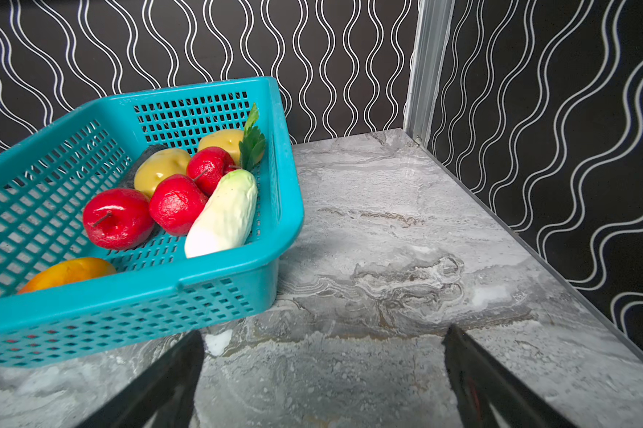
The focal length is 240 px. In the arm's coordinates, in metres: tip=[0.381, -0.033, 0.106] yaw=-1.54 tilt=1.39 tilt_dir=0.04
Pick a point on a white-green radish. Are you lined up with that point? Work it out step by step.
White-green radish: at (220, 231)
Going straight down, the gripper lands at: (332, 419)
Gap right in the picture ~ -0.094 m
Gap up in the picture ~ 0.116 m
Picture right, in the arm's axes = (cos(yaw), sin(yaw)) = (cos(-1.54), sin(-1.54)) = (0.031, -1.000)
Picture up, in the arm's axes = (-sin(yaw), cos(yaw)) = (1.000, 0.031)
Move = gap right * picture right + gap up * picture up = -0.094 * (0.031, -1.000) + 0.116 * (1.000, 0.031) = (0.113, 0.098) m
Target = tip + move = (0.381, -0.033) + (0.113, 0.098) = (0.494, 0.065) m
Length of the move = sqrt(0.113**2 + 0.098**2) = 0.150 m
Lined up (within 0.02 m)? 0.150 >= 0.02, so no
